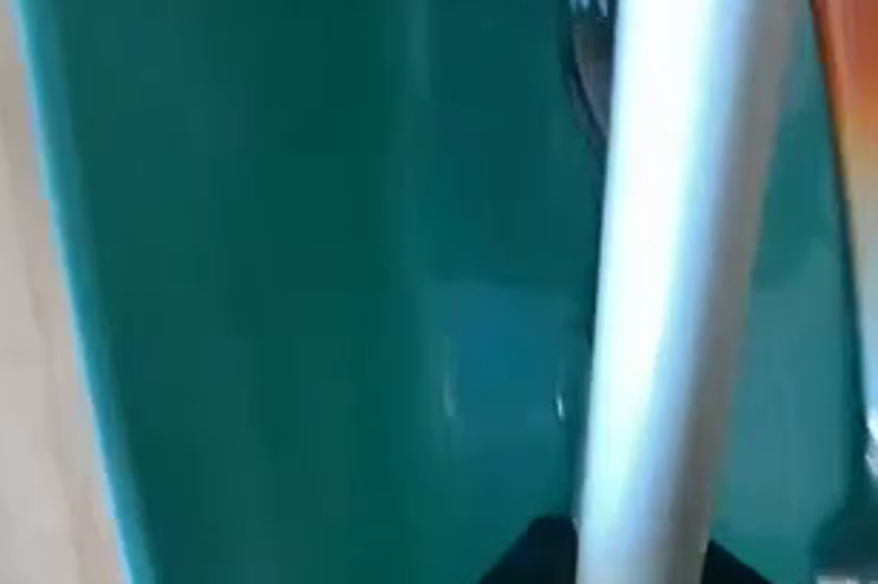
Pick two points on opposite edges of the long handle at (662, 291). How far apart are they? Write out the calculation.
Actual size ≈ 1.1 cm
Endpoints: (600, 281), (746, 306)
Size in the image = sqrt((746 - 600)^2 + (306 - 281)^2) = 148 px
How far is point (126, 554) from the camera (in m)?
0.176
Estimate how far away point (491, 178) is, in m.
0.149
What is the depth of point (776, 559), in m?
0.178
